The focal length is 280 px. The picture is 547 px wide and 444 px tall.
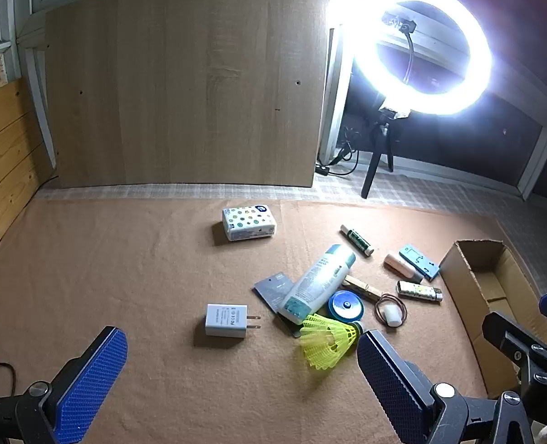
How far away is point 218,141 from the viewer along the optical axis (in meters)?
0.495

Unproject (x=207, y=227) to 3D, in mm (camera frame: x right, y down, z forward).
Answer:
(-104, 9, 434)

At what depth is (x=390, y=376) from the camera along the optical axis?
0.076 m

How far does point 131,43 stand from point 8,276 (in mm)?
457

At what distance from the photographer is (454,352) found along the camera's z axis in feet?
0.994

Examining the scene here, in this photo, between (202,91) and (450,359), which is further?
(202,91)

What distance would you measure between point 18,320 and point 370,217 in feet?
2.011

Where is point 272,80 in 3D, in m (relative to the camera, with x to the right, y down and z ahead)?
(0.004, -0.251, 0.450)

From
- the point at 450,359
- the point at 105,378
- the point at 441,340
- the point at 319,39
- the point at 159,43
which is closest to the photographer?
the point at 105,378

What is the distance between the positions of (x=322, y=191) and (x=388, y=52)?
0.321 meters

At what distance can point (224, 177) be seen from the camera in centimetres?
53.2

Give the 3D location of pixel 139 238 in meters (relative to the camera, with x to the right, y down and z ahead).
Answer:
(-0.208, 0.024, 0.401)

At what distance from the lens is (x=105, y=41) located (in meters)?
0.362

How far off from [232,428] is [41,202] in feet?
1.862

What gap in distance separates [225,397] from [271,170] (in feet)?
1.333

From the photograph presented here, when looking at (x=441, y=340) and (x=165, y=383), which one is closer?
(x=165, y=383)

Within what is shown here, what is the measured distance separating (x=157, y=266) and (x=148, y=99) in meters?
0.303

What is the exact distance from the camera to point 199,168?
51.7 cm

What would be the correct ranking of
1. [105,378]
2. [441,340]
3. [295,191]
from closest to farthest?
[105,378]
[441,340]
[295,191]

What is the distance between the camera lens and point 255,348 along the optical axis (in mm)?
293

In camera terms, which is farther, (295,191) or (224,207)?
(295,191)

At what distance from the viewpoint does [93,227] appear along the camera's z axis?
1.336ft

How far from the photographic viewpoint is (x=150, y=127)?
0.463m
